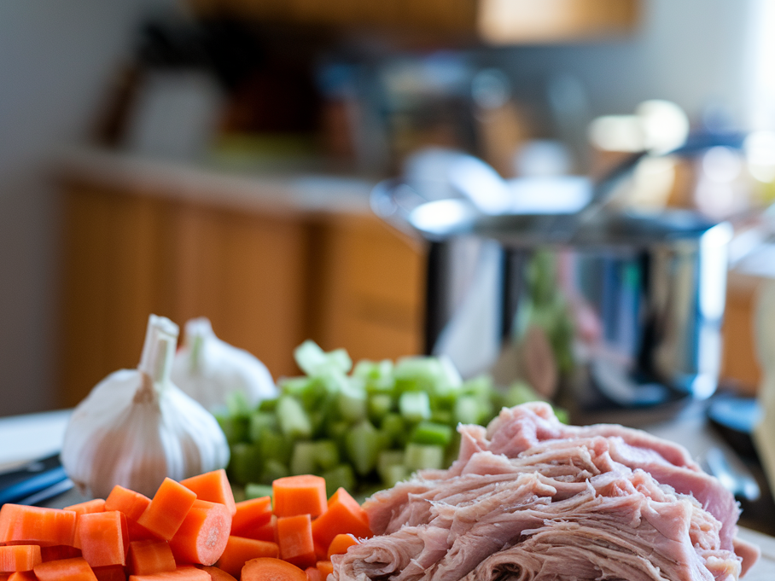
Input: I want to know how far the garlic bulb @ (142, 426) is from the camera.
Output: In camera coordinates, the garlic bulb @ (142, 426) has a depth of 617 mm.
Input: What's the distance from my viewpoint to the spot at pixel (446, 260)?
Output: The distance from the camera to the spot at pixel (446, 260) is 737 mm.
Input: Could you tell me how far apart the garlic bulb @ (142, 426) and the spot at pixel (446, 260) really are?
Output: The 3D distance between the garlic bulb @ (142, 426) and the spot at pixel (446, 260) comes to 188 mm.
